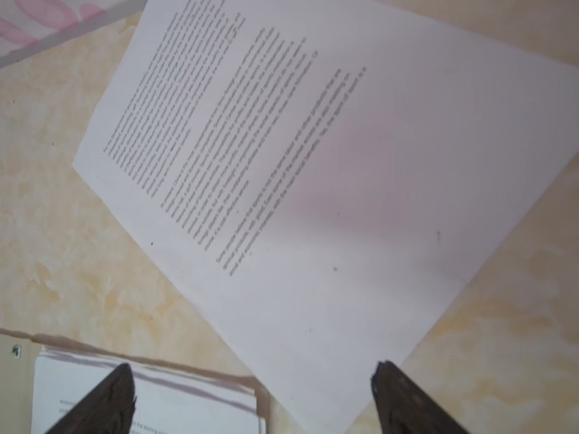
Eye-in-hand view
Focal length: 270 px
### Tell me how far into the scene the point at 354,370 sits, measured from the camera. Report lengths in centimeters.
15

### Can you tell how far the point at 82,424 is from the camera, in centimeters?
6

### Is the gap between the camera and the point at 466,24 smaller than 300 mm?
Yes.

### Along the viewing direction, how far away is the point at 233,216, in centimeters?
18

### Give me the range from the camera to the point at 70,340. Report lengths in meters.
0.21

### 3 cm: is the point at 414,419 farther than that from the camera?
Yes.

